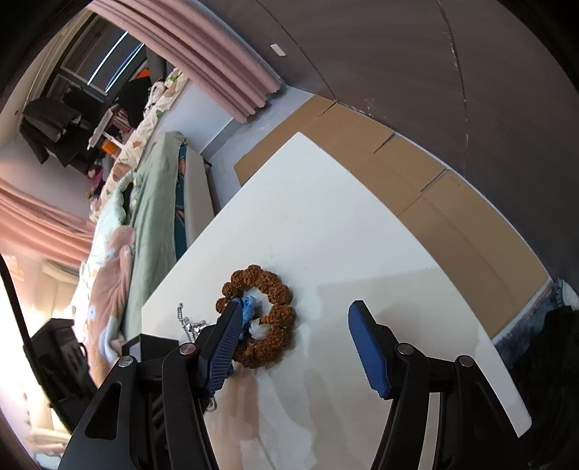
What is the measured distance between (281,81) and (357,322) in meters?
1.75

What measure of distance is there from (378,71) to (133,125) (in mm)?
1775

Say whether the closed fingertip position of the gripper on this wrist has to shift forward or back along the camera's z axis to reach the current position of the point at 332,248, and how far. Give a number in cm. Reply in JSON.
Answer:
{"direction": "forward", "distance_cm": 4.3}

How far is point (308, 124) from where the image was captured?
100.2 cm

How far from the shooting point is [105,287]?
19.50 inches

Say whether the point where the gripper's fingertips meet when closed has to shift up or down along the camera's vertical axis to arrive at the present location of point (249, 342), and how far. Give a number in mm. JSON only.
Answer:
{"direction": "down", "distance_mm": 42}

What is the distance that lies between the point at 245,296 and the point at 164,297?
0.20 m

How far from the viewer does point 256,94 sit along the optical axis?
4.008ft

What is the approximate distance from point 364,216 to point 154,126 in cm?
170.0

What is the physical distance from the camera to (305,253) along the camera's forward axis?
0.19 metres

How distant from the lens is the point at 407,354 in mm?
71

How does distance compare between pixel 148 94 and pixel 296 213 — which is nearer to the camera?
pixel 296 213

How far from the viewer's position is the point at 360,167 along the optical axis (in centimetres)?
73.1

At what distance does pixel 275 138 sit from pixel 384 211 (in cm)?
115.0

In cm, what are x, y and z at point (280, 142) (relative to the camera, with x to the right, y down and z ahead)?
(-6.4, -56.2, 108.1)

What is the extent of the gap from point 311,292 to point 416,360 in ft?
0.36

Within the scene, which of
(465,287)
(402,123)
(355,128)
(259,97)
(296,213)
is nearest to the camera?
(296,213)

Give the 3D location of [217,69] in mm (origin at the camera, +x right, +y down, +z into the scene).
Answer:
(-473, -1128, 1007)

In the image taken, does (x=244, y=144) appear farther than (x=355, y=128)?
Yes

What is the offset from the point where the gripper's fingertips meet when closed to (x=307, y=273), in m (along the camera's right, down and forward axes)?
(0.010, -0.017, 0.050)

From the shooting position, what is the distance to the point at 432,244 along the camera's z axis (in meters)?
0.51

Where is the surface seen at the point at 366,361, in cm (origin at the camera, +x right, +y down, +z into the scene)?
(3.2, 4.9, 8.5)

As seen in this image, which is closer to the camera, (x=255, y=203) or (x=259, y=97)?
(x=255, y=203)

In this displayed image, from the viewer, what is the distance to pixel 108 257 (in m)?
0.55

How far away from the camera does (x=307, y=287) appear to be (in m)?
0.17

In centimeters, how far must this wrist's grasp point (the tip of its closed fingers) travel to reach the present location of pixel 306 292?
4.5

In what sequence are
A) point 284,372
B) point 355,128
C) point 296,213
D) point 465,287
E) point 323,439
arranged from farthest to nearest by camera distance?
1. point 355,128
2. point 465,287
3. point 296,213
4. point 284,372
5. point 323,439
